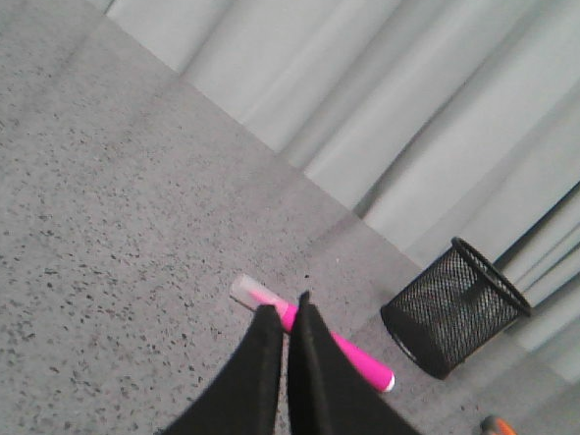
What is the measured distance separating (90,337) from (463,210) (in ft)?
1.904

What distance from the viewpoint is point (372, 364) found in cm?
32.1

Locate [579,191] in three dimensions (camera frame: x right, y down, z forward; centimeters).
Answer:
(41.1, -3.7, 69.3)

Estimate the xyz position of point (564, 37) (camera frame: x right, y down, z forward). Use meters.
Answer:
(0.326, -0.213, 0.573)

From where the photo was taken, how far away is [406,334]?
1.363 ft

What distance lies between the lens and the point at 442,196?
65.7 centimetres

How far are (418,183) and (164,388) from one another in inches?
20.47

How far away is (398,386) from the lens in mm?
358

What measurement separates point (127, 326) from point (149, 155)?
0.173 m

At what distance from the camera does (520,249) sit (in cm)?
73.8

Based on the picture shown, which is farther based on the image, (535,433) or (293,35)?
(293,35)

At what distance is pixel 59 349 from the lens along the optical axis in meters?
0.182

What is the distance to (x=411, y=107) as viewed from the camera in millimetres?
606

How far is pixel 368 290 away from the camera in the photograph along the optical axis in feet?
1.544

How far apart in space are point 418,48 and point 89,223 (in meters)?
0.457

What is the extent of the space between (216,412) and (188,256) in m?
0.225

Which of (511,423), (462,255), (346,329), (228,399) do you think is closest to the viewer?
(228,399)

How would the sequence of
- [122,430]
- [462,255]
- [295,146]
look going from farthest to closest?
[295,146]
[462,255]
[122,430]

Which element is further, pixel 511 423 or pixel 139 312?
pixel 511 423

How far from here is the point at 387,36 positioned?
22.95 inches

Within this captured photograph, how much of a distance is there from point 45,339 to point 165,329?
5.8 centimetres

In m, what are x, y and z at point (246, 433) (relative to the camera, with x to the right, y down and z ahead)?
(-0.006, 0.028, 0.065)
